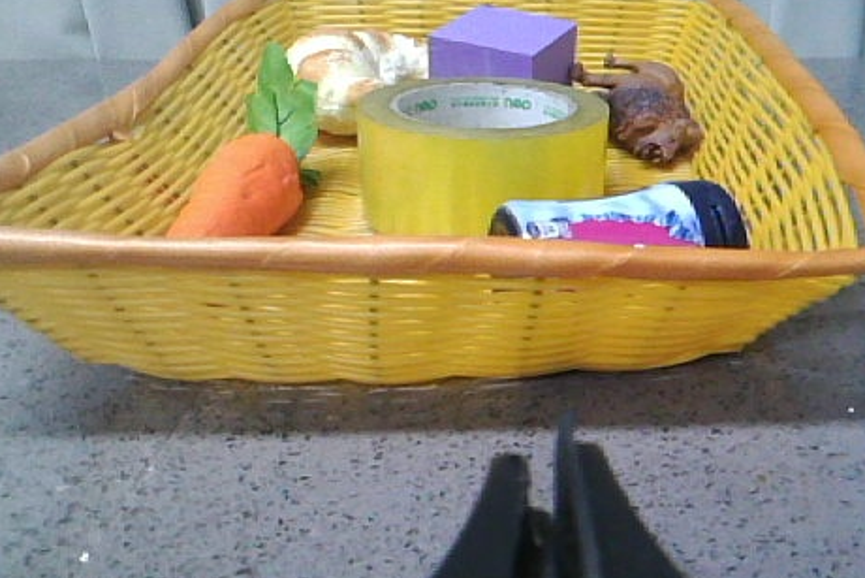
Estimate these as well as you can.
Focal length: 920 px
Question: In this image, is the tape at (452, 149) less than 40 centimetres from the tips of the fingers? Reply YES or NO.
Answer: YES

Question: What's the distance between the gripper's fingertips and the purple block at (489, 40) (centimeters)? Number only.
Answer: 38

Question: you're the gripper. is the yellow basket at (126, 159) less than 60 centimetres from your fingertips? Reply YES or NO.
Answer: YES

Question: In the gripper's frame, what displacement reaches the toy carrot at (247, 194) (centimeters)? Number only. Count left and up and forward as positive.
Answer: 12, -3, 26

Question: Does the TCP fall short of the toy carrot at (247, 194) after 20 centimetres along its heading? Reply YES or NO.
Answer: YES

